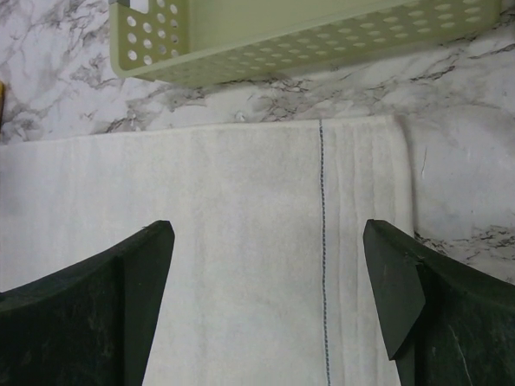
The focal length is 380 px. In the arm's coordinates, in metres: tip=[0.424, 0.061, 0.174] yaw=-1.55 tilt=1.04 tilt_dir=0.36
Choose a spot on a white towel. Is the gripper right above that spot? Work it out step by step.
White towel: pixel (246, 183)
Going straight down, the gripper lands at: (376, 216)
Offset right in the image ~ -0.117 m
Offset up in the image ~ 0.030 m
Image right, in the arm's axes = (cos(yaw), sin(yaw)) = (cos(-1.55), sin(-1.55)) = (0.021, -1.000)
Image up, in the arm's axes = (-sin(yaw), cos(yaw)) = (1.000, 0.021)
Move = offset right * image right + offset up * image up = -0.117 * (0.021, -1.000) + 0.030 * (1.000, 0.021) = (0.028, 0.118) m
Target = tip + move = (0.424, 0.061) + (0.028, 0.118) = (0.452, 0.179) m
Length of the move = sqrt(0.028**2 + 0.118**2) = 0.121 m
Lined up (within 0.02 m)? 0.121 >= 0.02, so no
